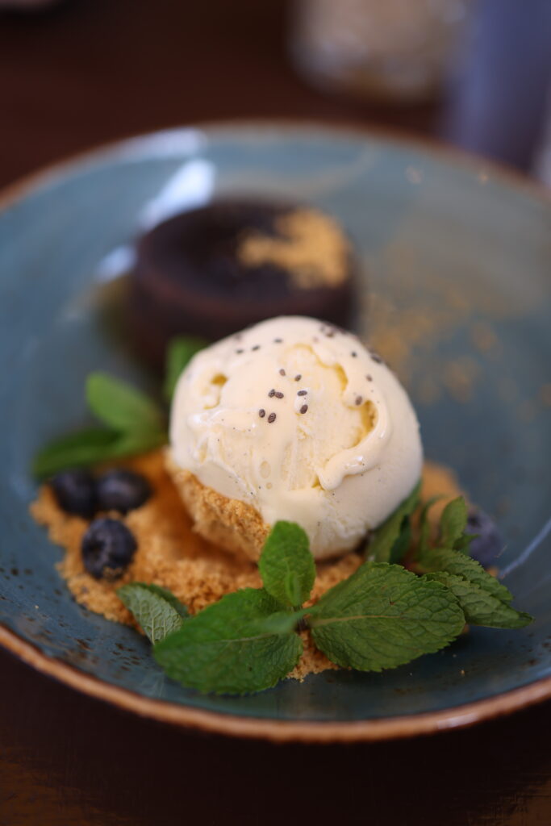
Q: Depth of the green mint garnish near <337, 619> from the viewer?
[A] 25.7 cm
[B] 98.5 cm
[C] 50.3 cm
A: A
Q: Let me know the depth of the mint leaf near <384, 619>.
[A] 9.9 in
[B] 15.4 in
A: A
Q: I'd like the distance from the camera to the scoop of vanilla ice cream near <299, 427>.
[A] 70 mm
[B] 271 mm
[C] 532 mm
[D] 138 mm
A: B
